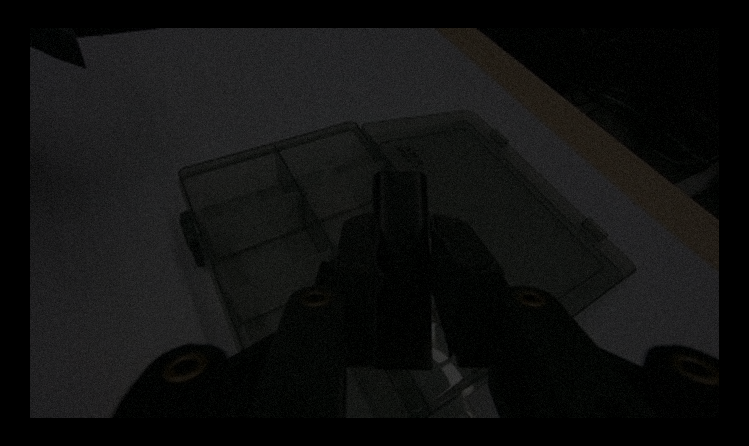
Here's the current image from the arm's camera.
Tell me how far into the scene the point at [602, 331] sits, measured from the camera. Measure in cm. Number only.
24.2
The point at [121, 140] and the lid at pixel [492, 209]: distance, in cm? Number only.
30.9
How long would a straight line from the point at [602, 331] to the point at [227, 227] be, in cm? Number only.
25.9
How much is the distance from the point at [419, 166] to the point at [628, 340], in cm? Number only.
19.7
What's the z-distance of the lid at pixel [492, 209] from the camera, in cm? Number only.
29.0
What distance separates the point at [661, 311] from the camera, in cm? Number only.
25.7
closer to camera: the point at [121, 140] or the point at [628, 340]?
point at [628, 340]
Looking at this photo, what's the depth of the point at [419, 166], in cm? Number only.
30.0
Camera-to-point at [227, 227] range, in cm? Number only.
21.6
